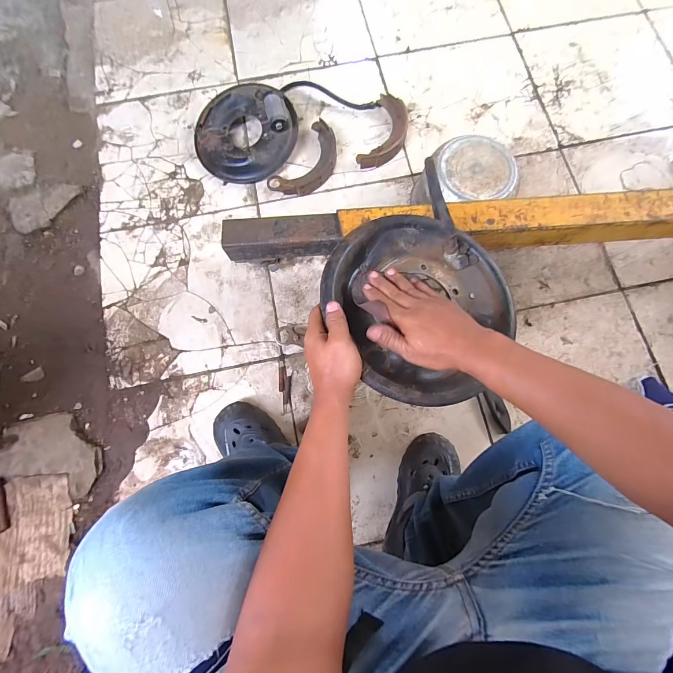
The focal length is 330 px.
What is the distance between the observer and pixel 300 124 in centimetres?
88.0

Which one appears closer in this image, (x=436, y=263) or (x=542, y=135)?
(x=436, y=263)

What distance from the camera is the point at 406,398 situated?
400mm

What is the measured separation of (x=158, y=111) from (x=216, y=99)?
0.605 ft

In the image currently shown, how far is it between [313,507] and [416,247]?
1.192ft

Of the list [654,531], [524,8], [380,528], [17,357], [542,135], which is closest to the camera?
[654,531]

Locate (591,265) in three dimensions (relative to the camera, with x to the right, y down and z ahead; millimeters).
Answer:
(610, -170, 793)

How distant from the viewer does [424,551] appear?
0.50 meters

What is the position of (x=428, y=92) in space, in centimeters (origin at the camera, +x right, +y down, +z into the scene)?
(24.8, -66.1, 89.5)

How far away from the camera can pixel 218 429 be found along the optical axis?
2.191 feet

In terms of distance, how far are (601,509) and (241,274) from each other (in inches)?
29.59

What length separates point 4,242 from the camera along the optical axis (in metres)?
0.81

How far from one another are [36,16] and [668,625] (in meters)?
1.81

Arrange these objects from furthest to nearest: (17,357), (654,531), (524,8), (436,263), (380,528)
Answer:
1. (524,8)
2. (17,357)
3. (380,528)
4. (436,263)
5. (654,531)

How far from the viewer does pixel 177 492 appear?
30.1 cm

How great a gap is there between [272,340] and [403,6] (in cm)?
105.4

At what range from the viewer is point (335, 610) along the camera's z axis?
0.25m

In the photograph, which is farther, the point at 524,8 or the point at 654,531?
the point at 524,8

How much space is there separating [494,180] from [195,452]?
85.8 cm

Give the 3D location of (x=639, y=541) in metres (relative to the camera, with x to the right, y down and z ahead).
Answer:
(0.293, 0.198, 0.320)

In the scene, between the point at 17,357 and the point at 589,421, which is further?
the point at 17,357

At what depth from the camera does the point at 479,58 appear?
92.4 cm

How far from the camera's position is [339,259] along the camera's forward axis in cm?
44.2
